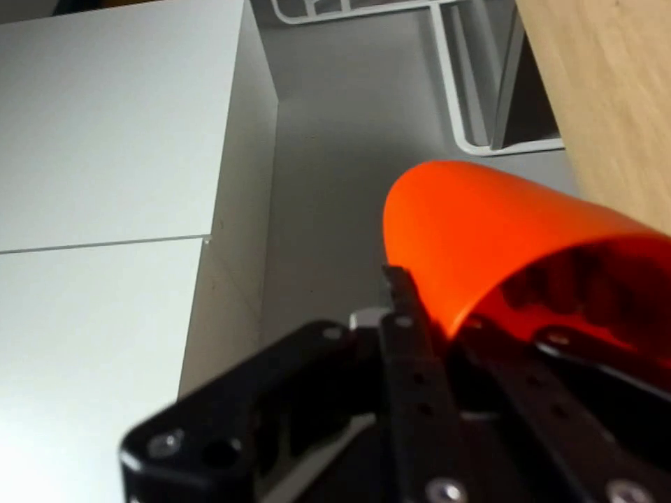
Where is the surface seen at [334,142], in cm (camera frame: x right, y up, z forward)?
(-0.4, 26.6, 125.1)

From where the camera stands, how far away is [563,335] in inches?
4.83

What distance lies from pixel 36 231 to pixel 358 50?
3.194 feet

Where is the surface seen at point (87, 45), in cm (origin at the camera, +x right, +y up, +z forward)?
(-53.4, 44.5, 107.8)

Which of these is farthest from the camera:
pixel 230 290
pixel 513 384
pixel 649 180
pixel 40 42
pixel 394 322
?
pixel 40 42

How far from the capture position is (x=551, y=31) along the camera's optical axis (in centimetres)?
62.2

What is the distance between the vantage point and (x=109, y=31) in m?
1.097

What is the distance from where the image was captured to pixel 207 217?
77.6 cm

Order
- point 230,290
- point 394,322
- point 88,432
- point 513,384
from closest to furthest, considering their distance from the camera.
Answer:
1. point 513,384
2. point 394,322
3. point 88,432
4. point 230,290

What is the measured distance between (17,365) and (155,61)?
2.139 ft

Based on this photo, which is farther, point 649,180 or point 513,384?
point 649,180

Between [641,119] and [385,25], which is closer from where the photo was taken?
[641,119]

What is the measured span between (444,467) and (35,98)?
1150 mm

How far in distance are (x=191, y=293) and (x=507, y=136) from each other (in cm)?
75.0

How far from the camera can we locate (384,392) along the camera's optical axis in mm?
98

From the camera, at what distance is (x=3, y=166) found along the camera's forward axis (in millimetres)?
884

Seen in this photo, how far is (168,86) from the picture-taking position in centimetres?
97.0

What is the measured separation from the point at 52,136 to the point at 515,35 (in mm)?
831

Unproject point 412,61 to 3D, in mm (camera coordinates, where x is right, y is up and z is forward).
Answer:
(197, 493, 1348)

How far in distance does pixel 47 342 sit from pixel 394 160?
0.806 m

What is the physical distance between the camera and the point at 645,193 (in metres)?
0.446

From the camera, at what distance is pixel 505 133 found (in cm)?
108.3
